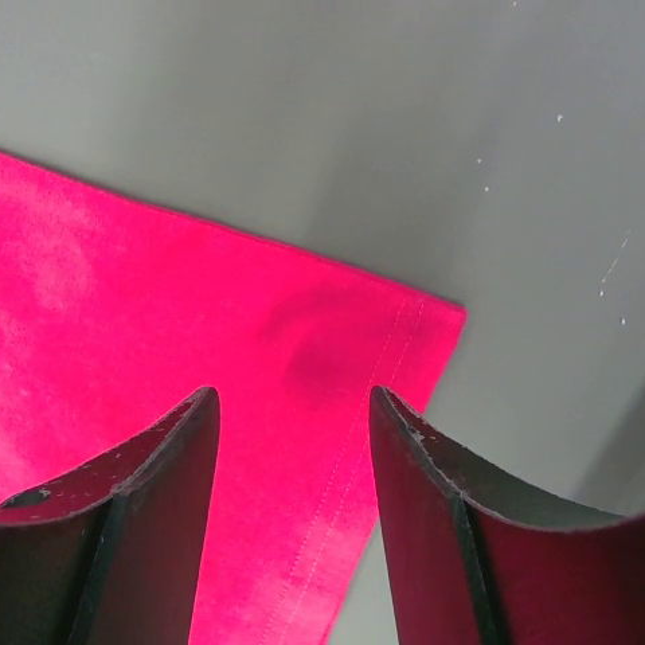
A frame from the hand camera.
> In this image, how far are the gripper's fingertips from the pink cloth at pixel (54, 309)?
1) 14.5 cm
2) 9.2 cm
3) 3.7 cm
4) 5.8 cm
2) 9.2 cm
